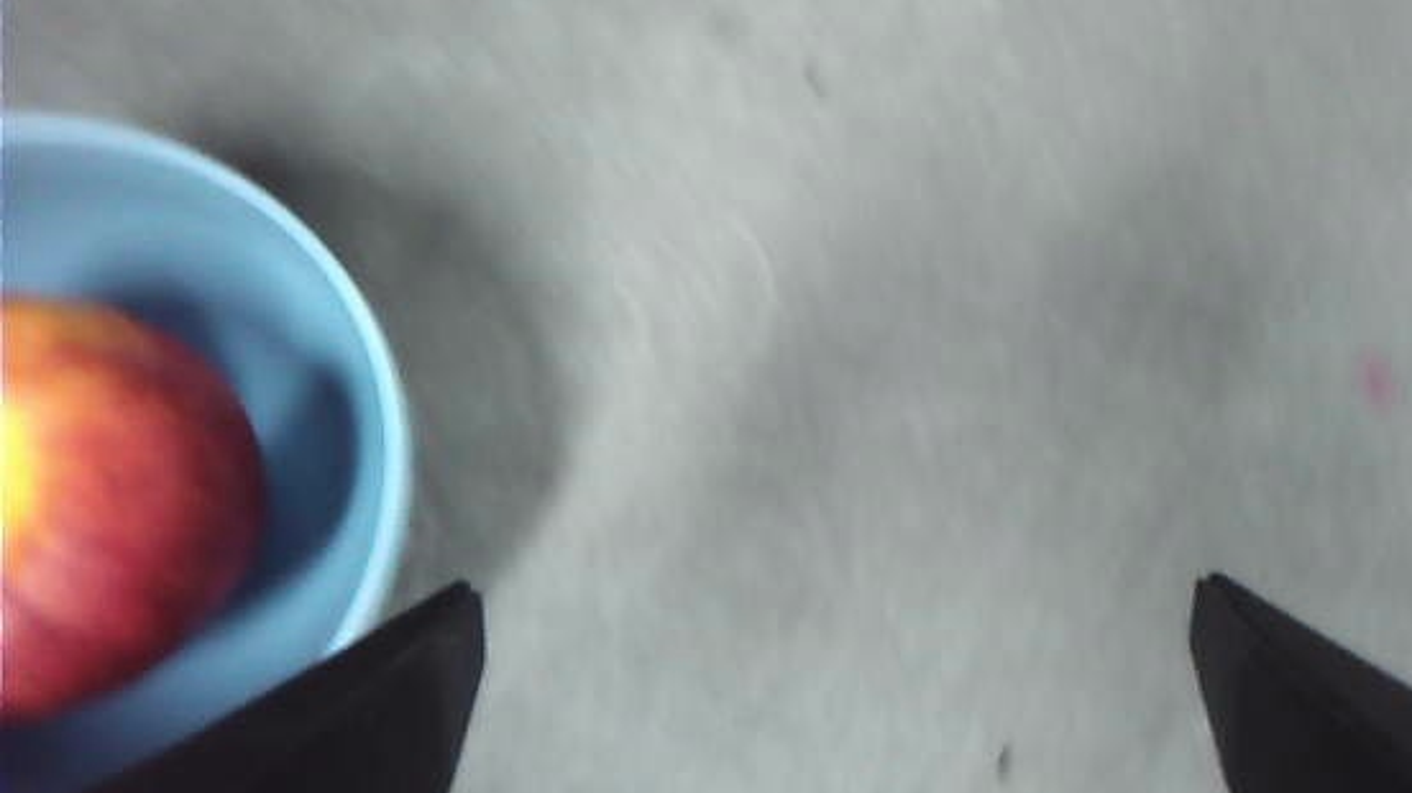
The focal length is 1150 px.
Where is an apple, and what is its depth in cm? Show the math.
Location: (116, 500)
Endpoints: (133, 315), (133, 679)
Apparent size = 679 − 315 = 364 px
Physical size ≈ 5.9 cm
Distance = focal length × physical size / apparent size = 1150 × 5.9 / 364 = 18.6 cm
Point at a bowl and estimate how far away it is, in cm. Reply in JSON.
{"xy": [285, 372], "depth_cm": 23.3}
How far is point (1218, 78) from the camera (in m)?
0.295
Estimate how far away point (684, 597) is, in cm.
25.1
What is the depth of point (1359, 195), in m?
0.297
